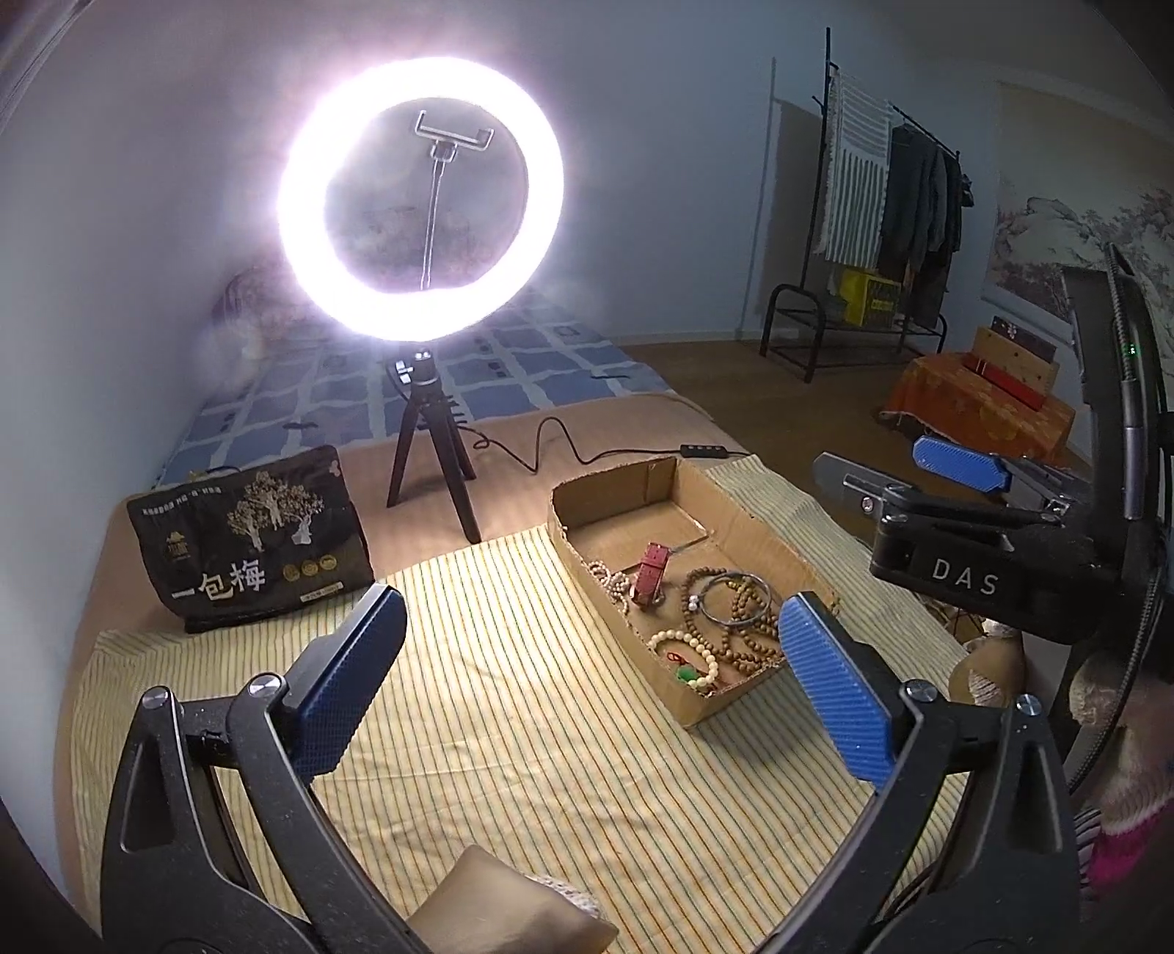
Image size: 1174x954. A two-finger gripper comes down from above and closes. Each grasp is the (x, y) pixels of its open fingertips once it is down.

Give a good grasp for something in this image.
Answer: [[627, 576], [671, 591]]

